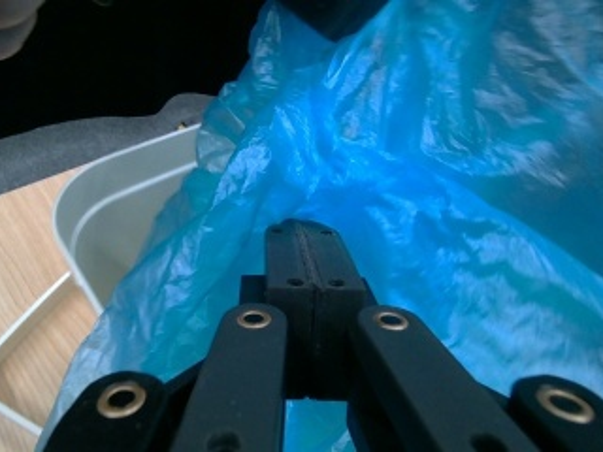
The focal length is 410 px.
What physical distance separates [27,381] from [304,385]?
1.334 feet

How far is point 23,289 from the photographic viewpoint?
0.430m

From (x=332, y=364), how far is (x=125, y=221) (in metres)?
0.151

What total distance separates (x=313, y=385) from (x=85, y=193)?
5.41 inches

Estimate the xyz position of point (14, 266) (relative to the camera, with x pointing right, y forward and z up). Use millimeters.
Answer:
(-334, 445, -47)

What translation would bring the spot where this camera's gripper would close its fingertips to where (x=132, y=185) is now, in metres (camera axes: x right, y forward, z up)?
(-0.081, 0.081, 0.026)

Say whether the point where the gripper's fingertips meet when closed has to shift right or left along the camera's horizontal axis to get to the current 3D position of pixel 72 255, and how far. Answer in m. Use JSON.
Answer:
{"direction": "left", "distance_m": 0.092}

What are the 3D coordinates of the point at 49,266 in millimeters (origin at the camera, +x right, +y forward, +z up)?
(-297, 457, -48)

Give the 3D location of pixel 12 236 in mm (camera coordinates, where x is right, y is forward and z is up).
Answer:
(-355, 470, -13)

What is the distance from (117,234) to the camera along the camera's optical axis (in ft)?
0.650

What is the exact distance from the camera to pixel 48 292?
409mm

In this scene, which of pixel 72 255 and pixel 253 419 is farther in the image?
pixel 72 255

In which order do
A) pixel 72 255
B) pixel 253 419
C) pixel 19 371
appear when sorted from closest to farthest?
pixel 253 419 < pixel 72 255 < pixel 19 371

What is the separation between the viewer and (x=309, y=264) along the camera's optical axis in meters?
0.095

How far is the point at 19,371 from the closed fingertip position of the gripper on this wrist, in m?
0.401

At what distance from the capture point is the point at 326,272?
92 millimetres

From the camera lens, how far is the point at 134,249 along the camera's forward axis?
8.41 inches

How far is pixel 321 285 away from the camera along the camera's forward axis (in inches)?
3.39

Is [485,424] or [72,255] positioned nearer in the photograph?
[485,424]

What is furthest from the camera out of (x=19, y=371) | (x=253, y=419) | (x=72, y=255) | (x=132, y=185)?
(x=19, y=371)

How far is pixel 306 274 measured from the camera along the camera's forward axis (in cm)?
9.1

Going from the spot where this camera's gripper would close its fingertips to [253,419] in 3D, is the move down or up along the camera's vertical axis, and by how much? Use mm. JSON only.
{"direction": "down", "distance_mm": 19}

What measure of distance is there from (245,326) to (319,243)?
4.9 cm

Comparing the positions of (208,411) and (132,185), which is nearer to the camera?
(208,411)

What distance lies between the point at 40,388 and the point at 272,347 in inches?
16.22

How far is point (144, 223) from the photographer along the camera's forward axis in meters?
0.210
